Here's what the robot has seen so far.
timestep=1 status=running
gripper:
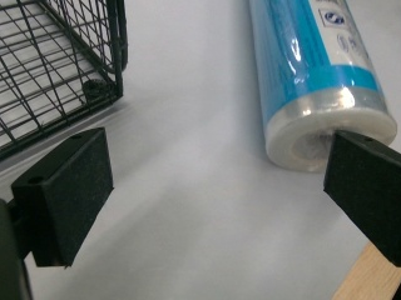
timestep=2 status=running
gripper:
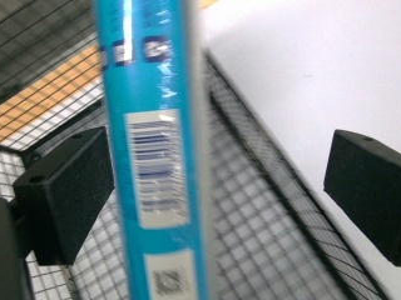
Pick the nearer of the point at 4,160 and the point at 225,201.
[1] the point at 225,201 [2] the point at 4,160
1
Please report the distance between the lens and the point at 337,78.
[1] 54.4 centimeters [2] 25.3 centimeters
2
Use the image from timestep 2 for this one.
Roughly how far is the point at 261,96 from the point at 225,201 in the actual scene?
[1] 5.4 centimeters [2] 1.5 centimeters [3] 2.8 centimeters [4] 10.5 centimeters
4
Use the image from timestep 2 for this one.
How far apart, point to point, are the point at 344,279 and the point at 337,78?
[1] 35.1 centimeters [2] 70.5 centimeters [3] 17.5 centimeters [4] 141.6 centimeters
3
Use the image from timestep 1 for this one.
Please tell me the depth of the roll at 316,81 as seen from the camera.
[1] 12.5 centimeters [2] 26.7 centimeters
1
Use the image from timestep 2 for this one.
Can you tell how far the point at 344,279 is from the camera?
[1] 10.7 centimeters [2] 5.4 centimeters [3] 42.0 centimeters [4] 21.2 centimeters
4
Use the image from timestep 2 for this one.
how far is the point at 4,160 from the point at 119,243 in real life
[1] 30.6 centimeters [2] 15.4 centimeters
2
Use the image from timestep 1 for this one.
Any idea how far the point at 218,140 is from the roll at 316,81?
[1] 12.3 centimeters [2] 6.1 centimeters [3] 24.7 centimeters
2
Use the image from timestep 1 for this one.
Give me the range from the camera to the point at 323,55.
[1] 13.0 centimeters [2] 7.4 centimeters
1
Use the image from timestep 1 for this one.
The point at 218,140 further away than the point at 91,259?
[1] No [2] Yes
2
